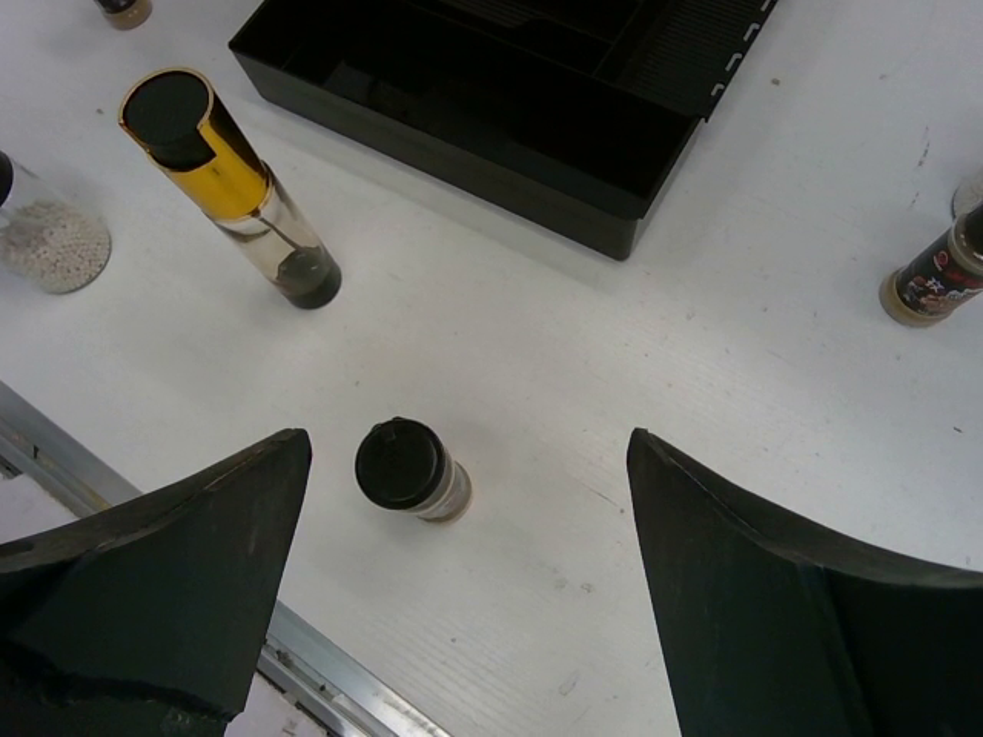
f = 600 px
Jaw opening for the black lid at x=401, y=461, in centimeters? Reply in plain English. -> Width-wise, the black lid at x=401, y=461 comes in at 3.9 centimeters.
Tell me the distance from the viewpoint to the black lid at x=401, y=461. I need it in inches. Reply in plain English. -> Looking through the camera, the black lid at x=401, y=461 is about 10.5 inches away.
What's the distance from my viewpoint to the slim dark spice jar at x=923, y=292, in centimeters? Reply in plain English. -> Seen from the camera, the slim dark spice jar at x=923, y=292 lies at a depth of 34.0 centimeters.
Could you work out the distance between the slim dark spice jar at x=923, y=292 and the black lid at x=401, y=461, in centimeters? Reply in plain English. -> The real-world distance between the slim dark spice jar at x=923, y=292 and the black lid at x=401, y=461 is approximately 30.8 centimeters.
